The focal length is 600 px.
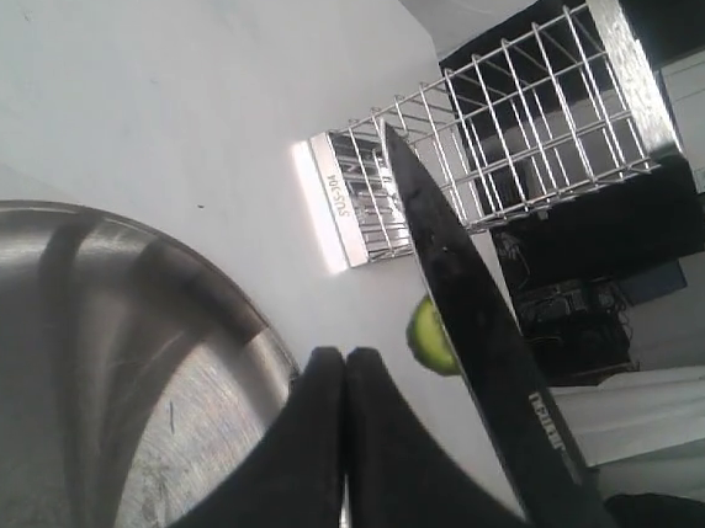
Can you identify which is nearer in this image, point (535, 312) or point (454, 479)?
point (454, 479)

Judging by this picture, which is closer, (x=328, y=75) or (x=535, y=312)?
(x=328, y=75)

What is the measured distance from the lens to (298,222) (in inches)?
14.74

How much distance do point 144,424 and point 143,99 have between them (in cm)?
15.0

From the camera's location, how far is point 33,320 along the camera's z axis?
0.201m

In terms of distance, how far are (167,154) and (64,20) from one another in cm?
7.1

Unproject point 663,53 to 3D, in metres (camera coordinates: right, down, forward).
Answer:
(0.992, -0.674, 1.945)

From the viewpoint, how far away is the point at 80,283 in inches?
8.60

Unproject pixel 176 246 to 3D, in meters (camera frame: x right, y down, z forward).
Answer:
(-0.075, -0.007, 0.256)

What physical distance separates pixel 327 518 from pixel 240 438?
0.216 metres

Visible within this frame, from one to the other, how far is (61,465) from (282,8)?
373 millimetres

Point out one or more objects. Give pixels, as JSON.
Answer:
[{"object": "slice", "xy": [428, 335]}, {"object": "blade", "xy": [475, 319]}]

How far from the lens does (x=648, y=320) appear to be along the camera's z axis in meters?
3.389

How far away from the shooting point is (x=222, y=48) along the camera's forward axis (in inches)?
14.27

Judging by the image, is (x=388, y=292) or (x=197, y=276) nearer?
(x=197, y=276)

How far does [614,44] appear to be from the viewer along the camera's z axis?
31.6 centimetres

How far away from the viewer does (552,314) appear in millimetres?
3524

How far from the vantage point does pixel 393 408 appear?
0.092 m
